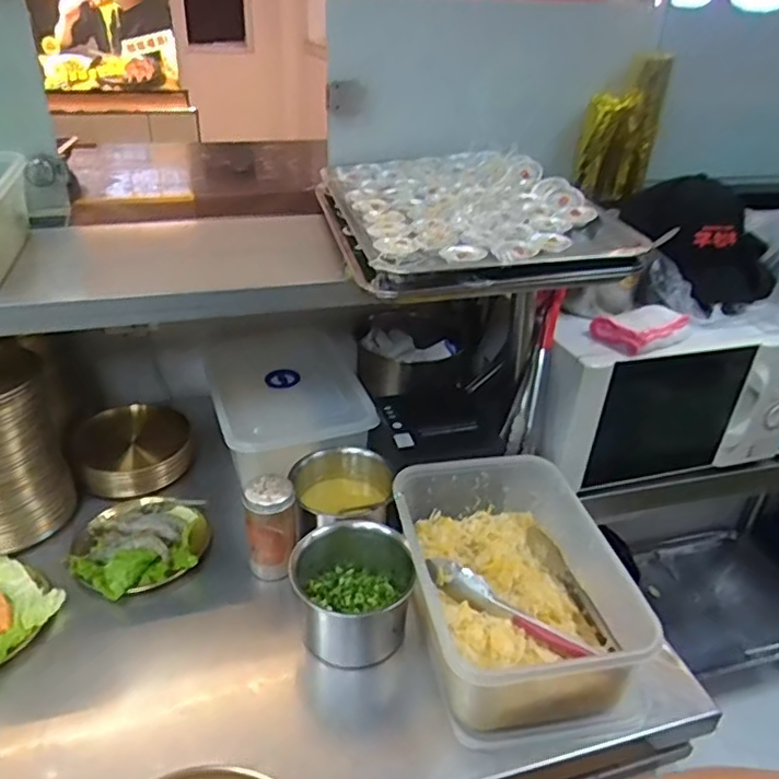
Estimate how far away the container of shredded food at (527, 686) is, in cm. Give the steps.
Edge pixels: (499, 457), (557, 724)
Physical size ≈ 31.1 cm
Apparent size = √((557 − 499)² + (724 − 457)²) = 273 px
Focal length ≈ 660 px
Distance from the camera = focal length × physical size ÷ apparent size = 660 × 31.1 ÷ 273 = 75.2 cm
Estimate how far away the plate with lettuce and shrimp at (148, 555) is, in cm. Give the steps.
Edge pixels: (67, 568), (209, 522)
Physical size ≈ 19.2 cm
Apparent size = √((209 − 67)² + (568 − 522)²) = 149 px
Distance from the camera = focal length × physical size ÷ apparent size = 660 × 19.2 ÷ 149 = 85.0 cm
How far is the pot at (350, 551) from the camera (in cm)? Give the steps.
Edge pixels: (352, 521), (352, 670)
Physical size ≈ 16.8 cm
Apparent size = 670 − 521 = 149 px
Distance from the camera = focal length × physical size ÷ apparent size = 660 × 16.8 ÷ 149 = 74.4 cm
